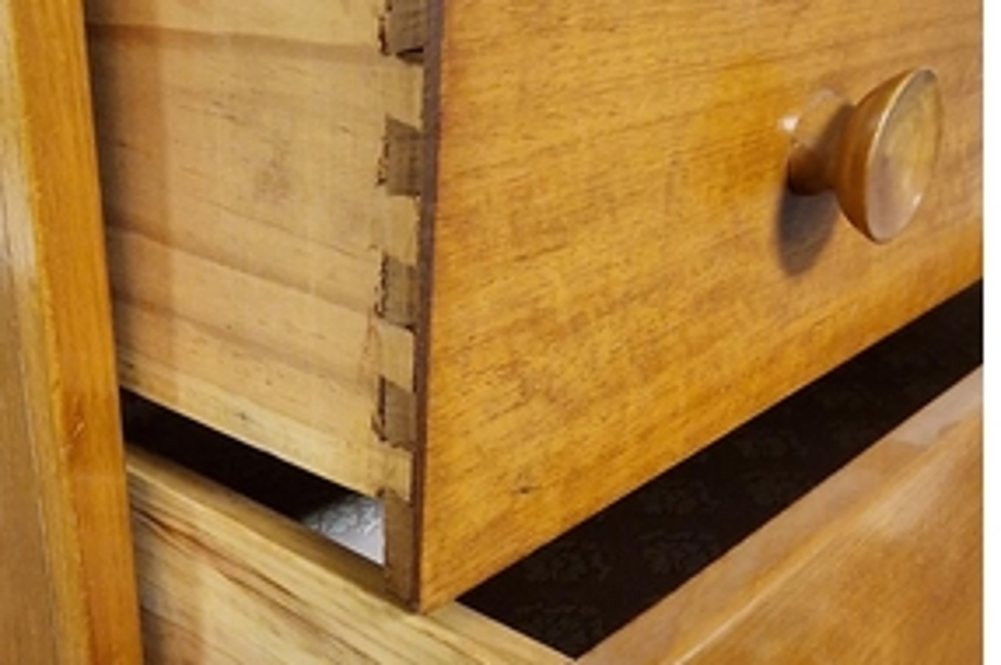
The estimated width of the wooden drawer knob located at x=869, y=152 is 45 millimeters.
